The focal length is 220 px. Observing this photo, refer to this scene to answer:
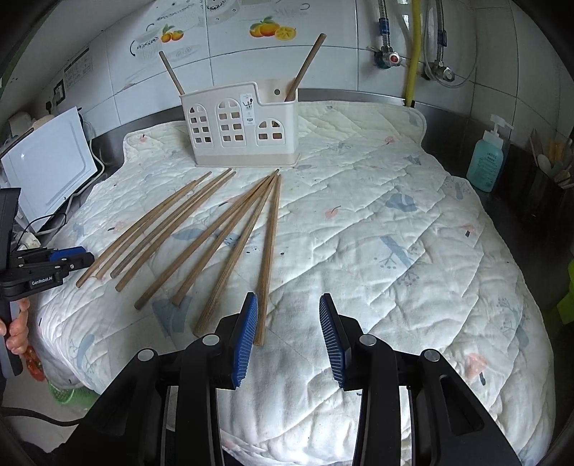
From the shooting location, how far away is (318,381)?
0.391 ft

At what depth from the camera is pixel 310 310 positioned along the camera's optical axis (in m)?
0.159

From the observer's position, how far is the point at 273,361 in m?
0.132

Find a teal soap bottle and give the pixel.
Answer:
[485, 163]

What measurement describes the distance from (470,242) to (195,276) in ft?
0.981

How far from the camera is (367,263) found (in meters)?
0.186

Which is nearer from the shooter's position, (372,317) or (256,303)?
(256,303)

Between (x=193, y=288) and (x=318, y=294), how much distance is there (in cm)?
10.6

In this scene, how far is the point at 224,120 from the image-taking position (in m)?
0.295

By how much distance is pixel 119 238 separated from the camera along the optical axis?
0.763 feet

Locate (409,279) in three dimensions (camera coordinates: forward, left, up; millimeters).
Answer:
(170, -108, -31)

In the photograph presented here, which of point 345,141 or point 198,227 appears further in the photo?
point 345,141

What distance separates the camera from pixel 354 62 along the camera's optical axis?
341 mm

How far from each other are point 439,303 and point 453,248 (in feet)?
0.269

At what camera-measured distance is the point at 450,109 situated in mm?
359

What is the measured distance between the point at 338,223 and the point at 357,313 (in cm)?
10.6

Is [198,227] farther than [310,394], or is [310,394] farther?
[198,227]

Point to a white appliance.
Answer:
(48, 169)

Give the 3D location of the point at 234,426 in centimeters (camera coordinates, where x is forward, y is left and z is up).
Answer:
(10.0, 3.2, -11.4)
